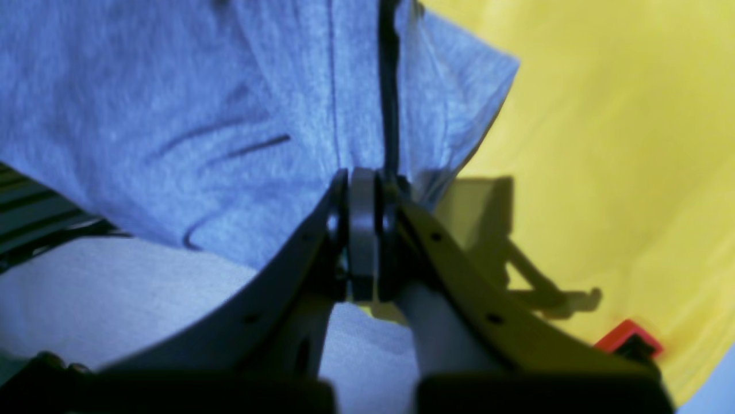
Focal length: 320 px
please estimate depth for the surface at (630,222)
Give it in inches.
7.0in
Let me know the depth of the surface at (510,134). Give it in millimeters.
168mm
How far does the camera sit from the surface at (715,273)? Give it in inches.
7.1in
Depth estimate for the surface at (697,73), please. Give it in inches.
6.0in
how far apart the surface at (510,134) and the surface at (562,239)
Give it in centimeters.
7.0cm
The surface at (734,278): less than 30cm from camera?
yes
